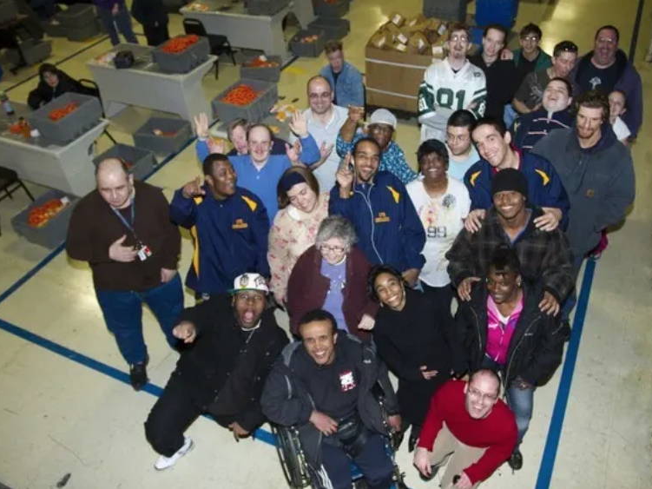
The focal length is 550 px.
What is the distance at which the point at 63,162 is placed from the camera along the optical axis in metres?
6.10

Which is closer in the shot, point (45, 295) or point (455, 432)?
point (455, 432)

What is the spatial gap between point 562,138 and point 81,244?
10.9 ft

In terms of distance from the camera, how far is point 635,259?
5.05 meters

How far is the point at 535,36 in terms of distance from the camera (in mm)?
4975

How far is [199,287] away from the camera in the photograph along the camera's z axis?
411 cm

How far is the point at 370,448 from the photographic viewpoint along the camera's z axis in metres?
3.31

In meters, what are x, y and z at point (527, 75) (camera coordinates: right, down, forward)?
(1.80, -1.51, 4.83)

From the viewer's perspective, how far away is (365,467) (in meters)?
3.29

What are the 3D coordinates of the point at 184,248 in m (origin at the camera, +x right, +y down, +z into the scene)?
(-1.46, 0.04, 5.68)

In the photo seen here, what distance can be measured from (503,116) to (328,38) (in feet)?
17.5

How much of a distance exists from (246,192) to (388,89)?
4084 mm

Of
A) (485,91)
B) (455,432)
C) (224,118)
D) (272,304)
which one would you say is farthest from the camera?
(224,118)

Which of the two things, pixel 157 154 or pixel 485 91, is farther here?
pixel 157 154

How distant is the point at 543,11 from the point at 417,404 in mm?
9167

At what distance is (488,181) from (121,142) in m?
5.77

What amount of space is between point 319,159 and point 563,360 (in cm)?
254

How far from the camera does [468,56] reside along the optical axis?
520 cm

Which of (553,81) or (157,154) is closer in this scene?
(553,81)

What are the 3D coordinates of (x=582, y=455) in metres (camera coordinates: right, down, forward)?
(1.76, 1.45, 3.69)

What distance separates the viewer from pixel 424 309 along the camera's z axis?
10.6 feet

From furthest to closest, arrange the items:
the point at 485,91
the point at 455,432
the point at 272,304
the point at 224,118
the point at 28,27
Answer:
the point at 28,27, the point at 224,118, the point at 485,91, the point at 272,304, the point at 455,432

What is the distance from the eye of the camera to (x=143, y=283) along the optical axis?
3890 millimetres
